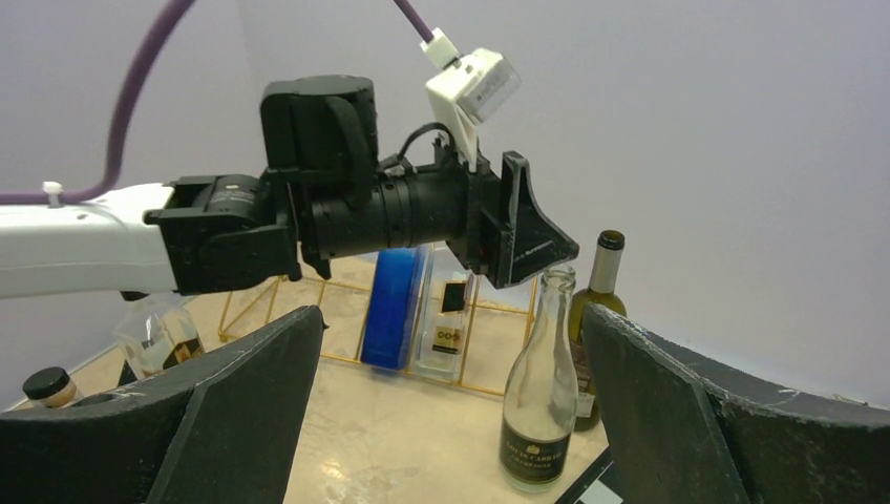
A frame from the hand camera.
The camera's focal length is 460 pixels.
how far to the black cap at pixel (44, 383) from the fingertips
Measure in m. Around 0.403 meters, I'd say.
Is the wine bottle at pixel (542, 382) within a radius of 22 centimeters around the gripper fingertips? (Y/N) N
